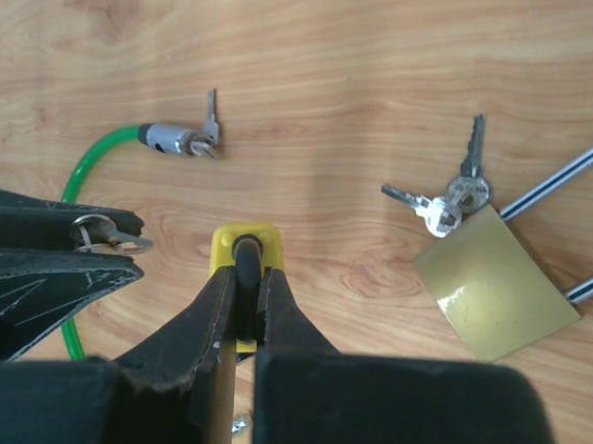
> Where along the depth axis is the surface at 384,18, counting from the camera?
0.237 m.
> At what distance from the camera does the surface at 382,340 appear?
0.245 m.
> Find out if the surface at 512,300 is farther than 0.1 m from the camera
Yes.
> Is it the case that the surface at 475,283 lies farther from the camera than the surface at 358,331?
No.
